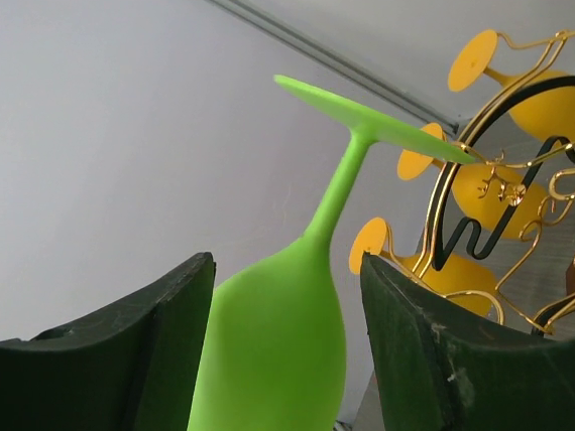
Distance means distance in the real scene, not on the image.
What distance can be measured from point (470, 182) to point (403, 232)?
54.8 cm

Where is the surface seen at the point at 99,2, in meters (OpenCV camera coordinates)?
(-0.352, -0.399, 0.737)

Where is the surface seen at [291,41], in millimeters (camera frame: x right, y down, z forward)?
(8, -363, 823)

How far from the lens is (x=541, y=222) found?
1.445 feet

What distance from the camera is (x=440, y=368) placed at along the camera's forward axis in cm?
7.1

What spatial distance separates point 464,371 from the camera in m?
0.061

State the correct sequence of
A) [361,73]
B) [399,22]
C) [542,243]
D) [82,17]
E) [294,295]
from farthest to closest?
[361,73]
[82,17]
[399,22]
[542,243]
[294,295]

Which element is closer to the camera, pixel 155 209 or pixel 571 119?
pixel 571 119

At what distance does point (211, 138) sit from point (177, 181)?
11.1 cm

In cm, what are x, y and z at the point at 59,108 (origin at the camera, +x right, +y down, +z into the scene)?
(-41.6, -19.6, 72.0)

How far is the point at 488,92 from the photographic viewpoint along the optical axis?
2.501 feet

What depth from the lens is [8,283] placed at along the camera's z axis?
70.0cm

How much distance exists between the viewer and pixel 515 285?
587 millimetres

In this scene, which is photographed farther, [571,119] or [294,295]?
[571,119]

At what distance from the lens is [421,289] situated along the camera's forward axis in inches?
4.04

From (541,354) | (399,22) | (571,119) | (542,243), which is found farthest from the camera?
(399,22)

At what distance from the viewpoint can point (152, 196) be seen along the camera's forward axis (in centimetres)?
76.7

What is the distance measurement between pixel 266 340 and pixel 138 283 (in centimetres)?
68.9

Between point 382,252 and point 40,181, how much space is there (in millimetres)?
621

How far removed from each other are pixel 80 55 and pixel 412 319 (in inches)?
32.52

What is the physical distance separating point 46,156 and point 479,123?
708 millimetres

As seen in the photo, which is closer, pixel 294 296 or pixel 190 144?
pixel 294 296

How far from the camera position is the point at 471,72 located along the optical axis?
0.448 m
